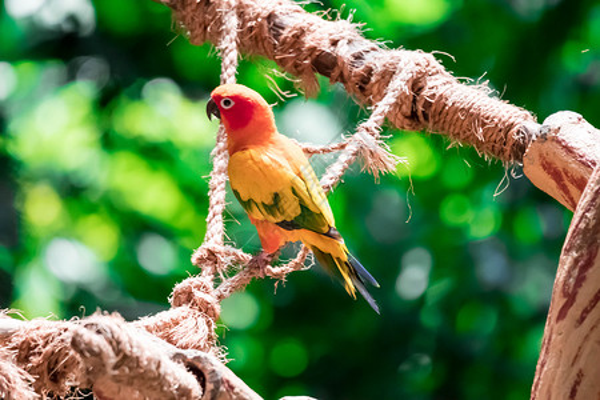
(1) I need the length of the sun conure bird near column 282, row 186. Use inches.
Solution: 10.8 inches
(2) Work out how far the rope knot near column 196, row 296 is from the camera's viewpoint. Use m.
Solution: 1.033 meters
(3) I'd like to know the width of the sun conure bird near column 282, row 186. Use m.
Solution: 0.077 meters
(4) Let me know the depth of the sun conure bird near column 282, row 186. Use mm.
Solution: 1053 millimeters
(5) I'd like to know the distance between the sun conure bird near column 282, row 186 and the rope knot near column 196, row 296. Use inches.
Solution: 5.4 inches
